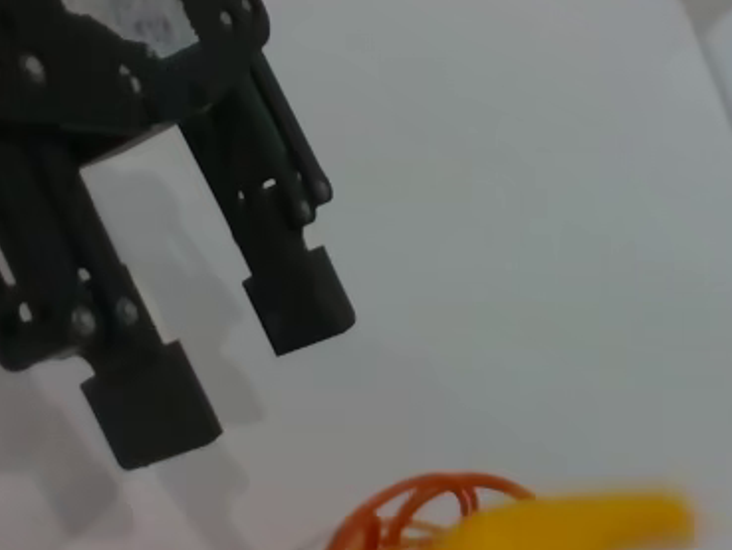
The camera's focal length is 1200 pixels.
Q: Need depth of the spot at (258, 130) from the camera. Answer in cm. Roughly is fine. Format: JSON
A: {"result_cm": 24}
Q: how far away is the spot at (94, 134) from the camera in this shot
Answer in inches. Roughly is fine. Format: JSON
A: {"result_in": 8}
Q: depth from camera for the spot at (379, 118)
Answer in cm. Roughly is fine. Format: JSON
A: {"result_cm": 41}
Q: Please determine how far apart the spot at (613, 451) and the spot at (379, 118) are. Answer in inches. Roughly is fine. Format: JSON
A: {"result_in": 5}
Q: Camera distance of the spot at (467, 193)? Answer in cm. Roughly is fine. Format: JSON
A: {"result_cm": 41}
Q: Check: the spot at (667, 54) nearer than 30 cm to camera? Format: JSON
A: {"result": false}
